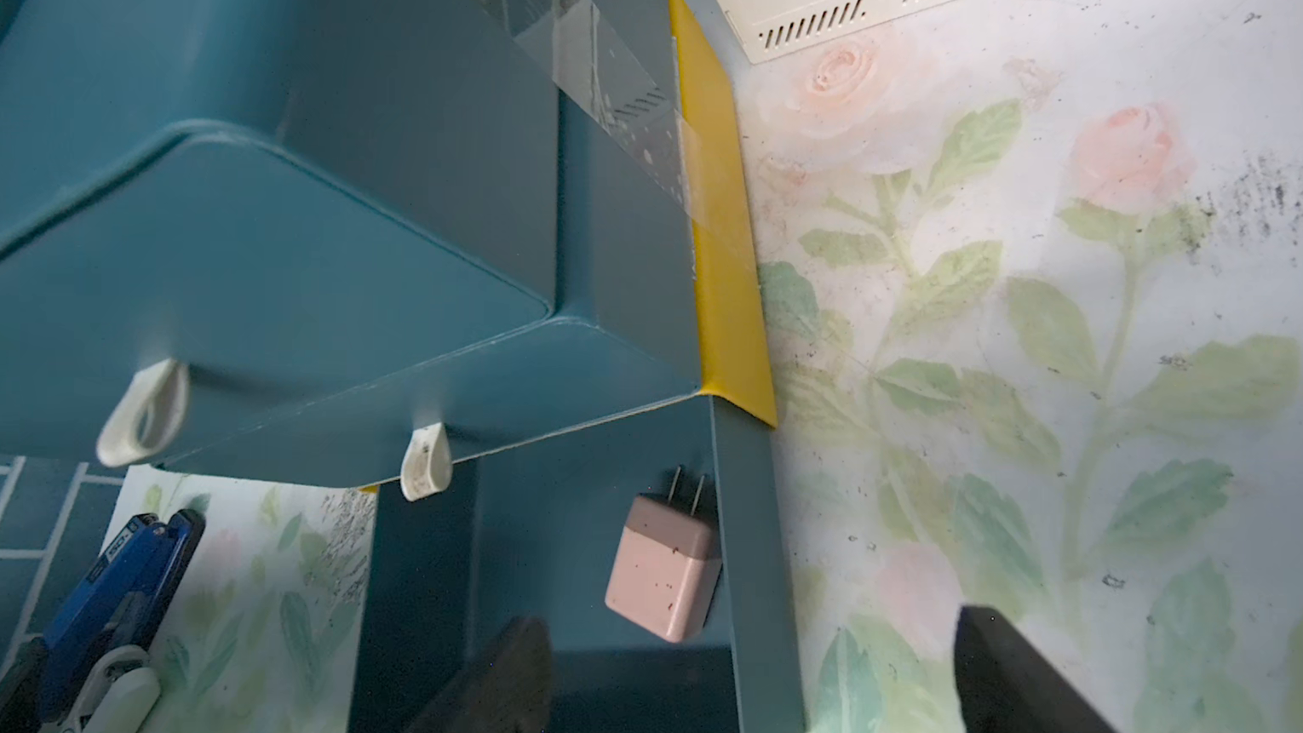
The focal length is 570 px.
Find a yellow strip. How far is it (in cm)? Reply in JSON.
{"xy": [737, 375], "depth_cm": 23.2}
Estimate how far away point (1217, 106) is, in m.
0.236
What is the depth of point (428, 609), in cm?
28.3
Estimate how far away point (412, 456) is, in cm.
19.7
